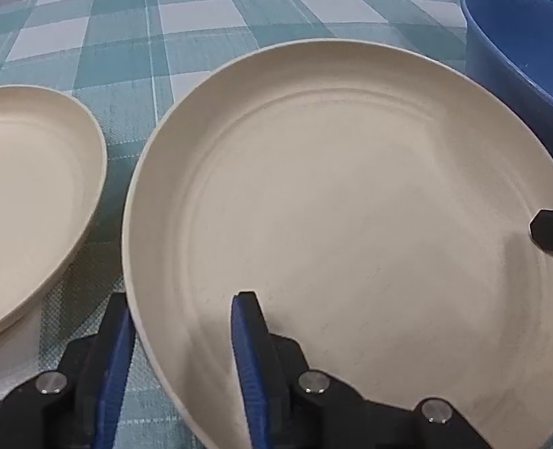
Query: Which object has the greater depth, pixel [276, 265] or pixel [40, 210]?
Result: pixel [40, 210]
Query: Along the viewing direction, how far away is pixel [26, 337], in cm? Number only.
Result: 14.9
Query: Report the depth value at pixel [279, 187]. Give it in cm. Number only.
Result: 17.8
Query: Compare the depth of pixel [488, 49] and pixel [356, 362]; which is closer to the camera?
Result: pixel [356, 362]
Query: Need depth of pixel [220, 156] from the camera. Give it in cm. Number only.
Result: 17.9
